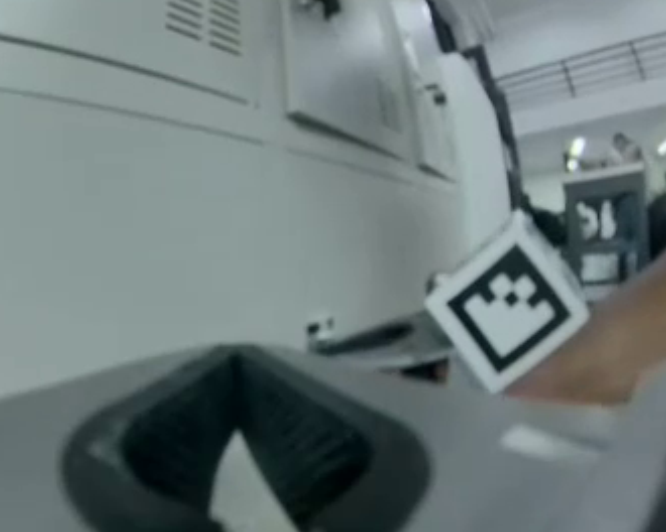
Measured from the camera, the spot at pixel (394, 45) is 450 mm away.
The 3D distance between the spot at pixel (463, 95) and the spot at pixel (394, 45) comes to 316 mm.
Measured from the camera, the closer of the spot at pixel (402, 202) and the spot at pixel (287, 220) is the spot at pixel (287, 220).
